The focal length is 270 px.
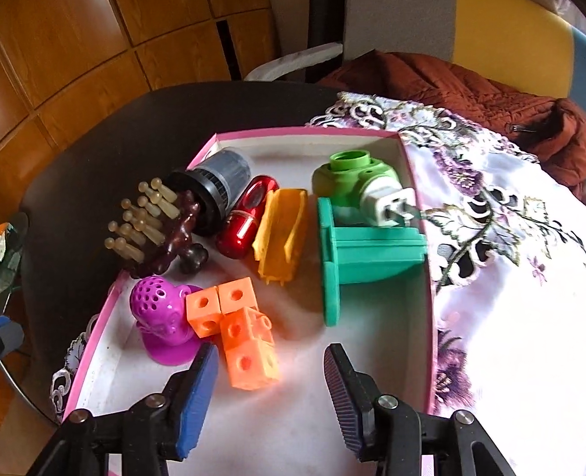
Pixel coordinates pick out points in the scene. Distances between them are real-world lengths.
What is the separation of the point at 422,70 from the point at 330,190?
1.930ft

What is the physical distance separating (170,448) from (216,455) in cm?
7.8

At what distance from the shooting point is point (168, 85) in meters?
0.822

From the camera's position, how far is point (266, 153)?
0.867 ft

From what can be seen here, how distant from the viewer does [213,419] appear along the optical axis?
0.117 m

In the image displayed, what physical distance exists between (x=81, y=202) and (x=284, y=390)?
37.0 cm

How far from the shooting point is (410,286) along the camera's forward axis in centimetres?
14.6

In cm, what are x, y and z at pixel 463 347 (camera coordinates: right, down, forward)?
(10.4, 6.0, 12.9)

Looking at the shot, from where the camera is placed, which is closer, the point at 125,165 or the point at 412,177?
the point at 412,177

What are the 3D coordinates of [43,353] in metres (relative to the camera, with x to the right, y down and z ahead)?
(-0.229, 0.097, 0.150)

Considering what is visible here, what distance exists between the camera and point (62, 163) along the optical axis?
0.457 meters

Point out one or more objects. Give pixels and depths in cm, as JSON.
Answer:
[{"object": "pink tray", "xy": [417, 217], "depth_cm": 13.9}]

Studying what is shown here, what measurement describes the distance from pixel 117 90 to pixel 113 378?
0.923m

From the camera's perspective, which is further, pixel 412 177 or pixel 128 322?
pixel 412 177

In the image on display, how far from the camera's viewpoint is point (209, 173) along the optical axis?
182 millimetres

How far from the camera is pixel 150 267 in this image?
0.136 meters

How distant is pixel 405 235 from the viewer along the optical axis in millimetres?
140

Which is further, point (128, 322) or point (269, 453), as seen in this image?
point (128, 322)
